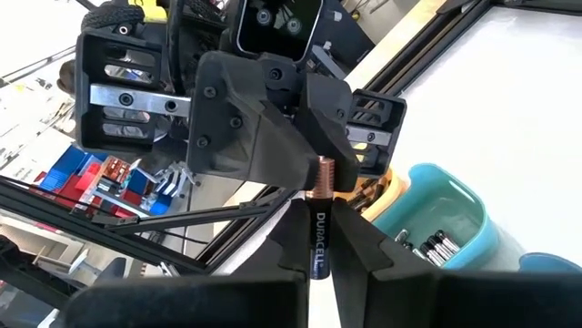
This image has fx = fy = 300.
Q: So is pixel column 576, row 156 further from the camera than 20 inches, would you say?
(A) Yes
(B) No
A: B
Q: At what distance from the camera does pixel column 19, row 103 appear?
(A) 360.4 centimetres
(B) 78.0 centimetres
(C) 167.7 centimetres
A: A
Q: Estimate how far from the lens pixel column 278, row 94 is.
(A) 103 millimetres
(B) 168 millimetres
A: B
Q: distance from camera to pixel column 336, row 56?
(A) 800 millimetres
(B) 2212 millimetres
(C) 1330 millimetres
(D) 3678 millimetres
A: B
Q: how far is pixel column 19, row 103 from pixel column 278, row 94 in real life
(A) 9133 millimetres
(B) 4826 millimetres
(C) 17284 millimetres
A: B
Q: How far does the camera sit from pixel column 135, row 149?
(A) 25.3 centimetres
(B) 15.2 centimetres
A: B
